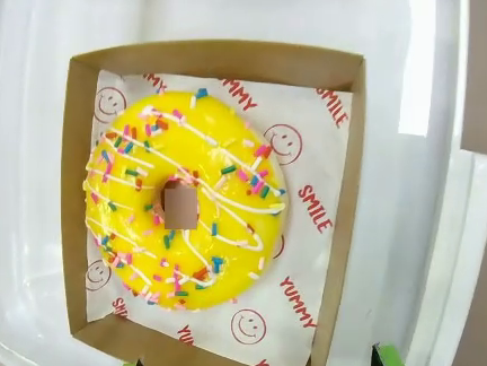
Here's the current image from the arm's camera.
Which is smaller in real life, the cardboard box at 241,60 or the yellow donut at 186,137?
The yellow donut.
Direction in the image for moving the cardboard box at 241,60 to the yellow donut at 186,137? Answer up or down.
Down.
